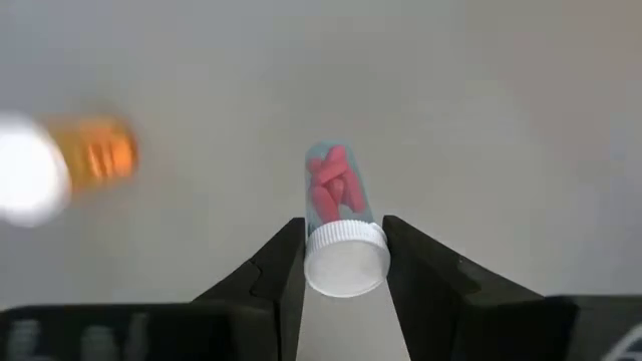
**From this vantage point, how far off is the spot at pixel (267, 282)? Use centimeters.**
6.6 cm

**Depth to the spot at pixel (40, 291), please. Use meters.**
0.257 m

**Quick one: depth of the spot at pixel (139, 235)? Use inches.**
9.2 in

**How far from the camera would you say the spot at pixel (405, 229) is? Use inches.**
3.9 in

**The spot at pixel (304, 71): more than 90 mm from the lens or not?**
yes

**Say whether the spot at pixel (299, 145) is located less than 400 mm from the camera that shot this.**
yes

